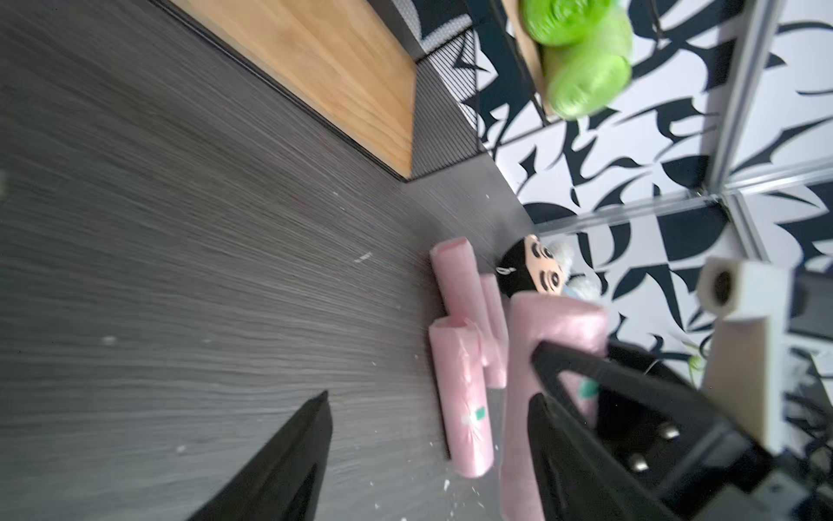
Along the approach axis, how far is the pink roll at (452, 333) ahead of the jaws? Use cm. Round it. Reply in plain English.
The axial distance from the jaws to the pink roll at (452, 333) is 16 cm.
Estimate how much forward motion is left before the fingertips draw even with the outermost green roll at (588, 67). Use cm. Round it. Reply in plain English.
Along the gripper's pointing direction, the outermost green roll at (588, 67) lies ahead of the fingertips by 14 cm.
Compared with the jaws, is the pink roll at (452, 333) on the left or the right? Reply in plain English.
The pink roll at (452, 333) lies to the gripper's right.
The outermost green roll at (588, 67): how far above or below the gripper axis, as the wrist camera sees it? Use cm. Round it. Reply in plain English.
To bring the jaws onto the outermost green roll at (588, 67) vertically in the wrist view, the gripper should travel 10 cm up.
